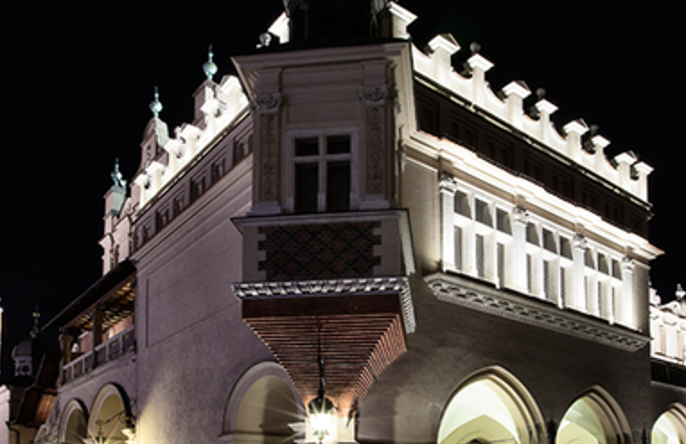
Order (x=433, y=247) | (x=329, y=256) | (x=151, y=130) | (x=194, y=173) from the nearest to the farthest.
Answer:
(x=329, y=256) → (x=433, y=247) → (x=194, y=173) → (x=151, y=130)

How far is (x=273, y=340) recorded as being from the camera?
17668 millimetres

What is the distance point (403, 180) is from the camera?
2148cm

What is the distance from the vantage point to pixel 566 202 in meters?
27.5

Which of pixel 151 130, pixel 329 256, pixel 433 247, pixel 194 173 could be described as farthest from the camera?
pixel 151 130

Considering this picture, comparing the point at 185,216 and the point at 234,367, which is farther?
the point at 185,216

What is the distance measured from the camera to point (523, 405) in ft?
80.1

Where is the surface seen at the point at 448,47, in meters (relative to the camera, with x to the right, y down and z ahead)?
(2.67, -4.43, 24.10)

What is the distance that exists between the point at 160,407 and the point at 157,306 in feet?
10.4

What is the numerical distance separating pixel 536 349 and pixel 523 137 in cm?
583

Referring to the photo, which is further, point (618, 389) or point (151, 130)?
point (151, 130)

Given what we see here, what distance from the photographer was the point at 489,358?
2332 centimetres

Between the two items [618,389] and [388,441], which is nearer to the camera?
[388,441]

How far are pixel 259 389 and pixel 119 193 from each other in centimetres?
2066

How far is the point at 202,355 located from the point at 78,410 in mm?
15272

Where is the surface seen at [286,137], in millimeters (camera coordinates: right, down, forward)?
(-1076, -1611, 18228)

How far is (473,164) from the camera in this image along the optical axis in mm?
24005

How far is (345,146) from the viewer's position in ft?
59.8

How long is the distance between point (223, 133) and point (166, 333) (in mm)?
6578

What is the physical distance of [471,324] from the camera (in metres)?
23.0

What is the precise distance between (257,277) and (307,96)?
3.76 meters

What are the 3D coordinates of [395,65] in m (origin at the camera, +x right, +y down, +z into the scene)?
(1.02, -3.01, 18.34)

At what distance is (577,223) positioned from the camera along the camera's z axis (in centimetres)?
2814
